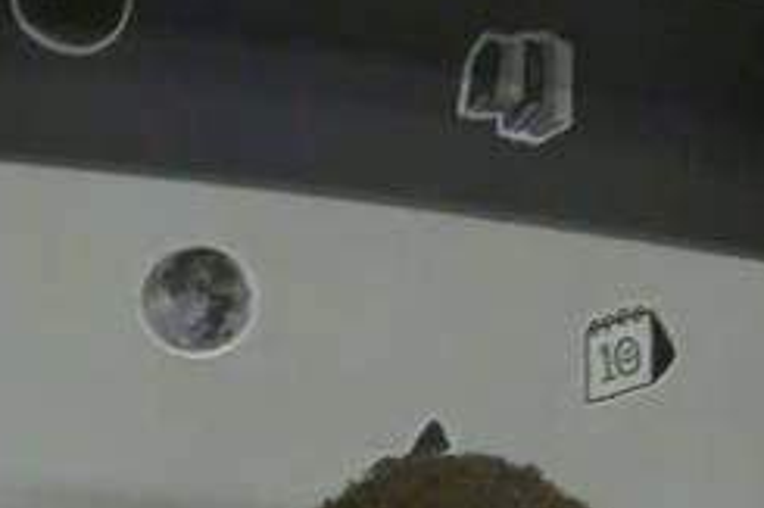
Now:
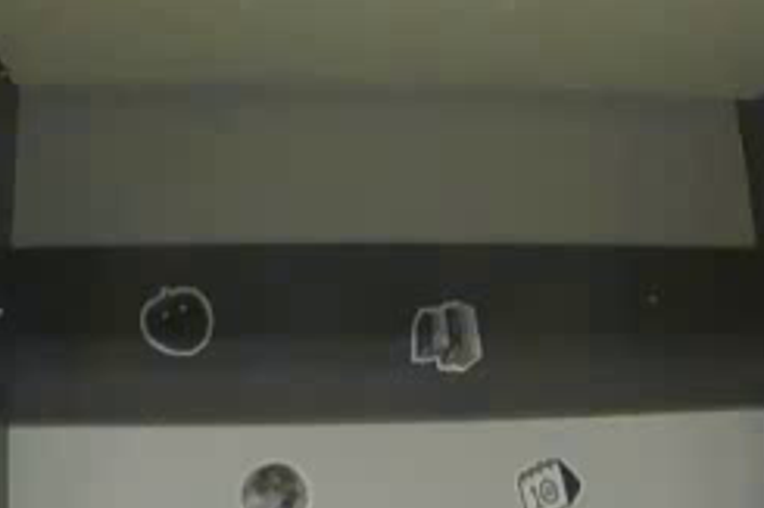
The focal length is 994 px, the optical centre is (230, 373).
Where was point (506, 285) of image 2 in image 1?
[624, 26]
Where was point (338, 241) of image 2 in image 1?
out of view
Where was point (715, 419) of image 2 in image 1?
out of view
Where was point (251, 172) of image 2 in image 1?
out of view
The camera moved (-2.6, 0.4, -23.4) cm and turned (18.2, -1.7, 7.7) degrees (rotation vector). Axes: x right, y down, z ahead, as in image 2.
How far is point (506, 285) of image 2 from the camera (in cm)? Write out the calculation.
Same point in image 1: (624, 26)
Lens distortion: too large to triangulate
Estimated depth ≈ 59.1 cm
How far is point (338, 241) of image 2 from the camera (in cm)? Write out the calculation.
Same point in image 1: out of view, so can't triangulate
Estimated depth ≈ 59.2 cm
